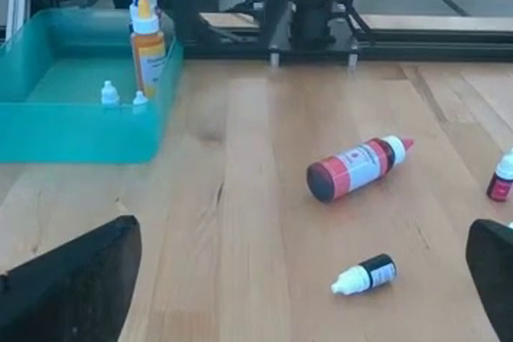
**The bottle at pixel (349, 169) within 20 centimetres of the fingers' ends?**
No

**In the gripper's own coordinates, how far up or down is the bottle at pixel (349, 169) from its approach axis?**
Down: 8.8 centimetres

